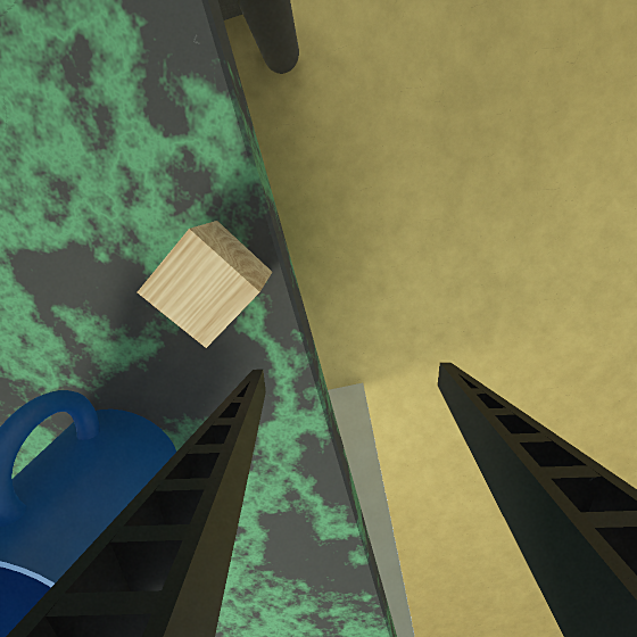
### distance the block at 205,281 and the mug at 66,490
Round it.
4 inches.

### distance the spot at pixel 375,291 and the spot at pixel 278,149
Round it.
19 inches.

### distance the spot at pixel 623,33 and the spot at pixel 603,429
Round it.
47 inches.

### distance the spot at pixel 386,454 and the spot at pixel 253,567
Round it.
44 inches.

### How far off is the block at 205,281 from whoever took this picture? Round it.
5 inches.

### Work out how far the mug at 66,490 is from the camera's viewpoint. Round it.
6 inches.

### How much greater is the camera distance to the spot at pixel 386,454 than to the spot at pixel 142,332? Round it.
43 inches.

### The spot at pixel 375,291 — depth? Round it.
41 inches.

